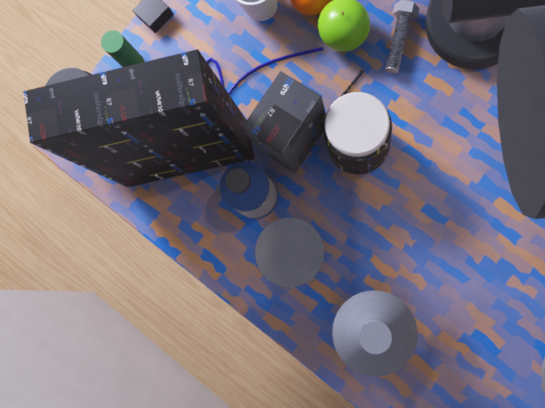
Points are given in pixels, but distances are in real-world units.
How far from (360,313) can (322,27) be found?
450 mm

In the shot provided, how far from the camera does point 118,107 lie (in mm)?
698

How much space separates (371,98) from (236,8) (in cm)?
30.0

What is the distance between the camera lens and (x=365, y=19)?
0.916 metres

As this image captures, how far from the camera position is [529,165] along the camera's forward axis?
0.324 meters

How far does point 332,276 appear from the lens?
0.927m

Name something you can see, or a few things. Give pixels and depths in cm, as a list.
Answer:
- box (141, 121): 70.6 cm
- coaster (289, 252): 93.6 cm
- bottle (375, 333): 60.5 cm

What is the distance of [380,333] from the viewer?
604mm

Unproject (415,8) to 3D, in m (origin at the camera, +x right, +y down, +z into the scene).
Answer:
(0.205, -0.280, 0.939)

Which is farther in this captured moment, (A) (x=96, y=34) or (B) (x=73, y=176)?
(A) (x=96, y=34)

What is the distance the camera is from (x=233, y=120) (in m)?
0.842

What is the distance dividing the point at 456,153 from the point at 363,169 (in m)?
0.138

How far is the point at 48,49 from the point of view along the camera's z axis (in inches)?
70.39

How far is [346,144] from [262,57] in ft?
0.794

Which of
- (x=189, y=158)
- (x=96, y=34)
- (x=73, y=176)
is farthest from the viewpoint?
(x=96, y=34)

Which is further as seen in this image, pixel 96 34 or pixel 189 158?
pixel 96 34

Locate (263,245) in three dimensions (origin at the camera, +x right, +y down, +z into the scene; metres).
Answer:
(-0.012, 0.060, 0.943)

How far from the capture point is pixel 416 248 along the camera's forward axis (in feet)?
3.002
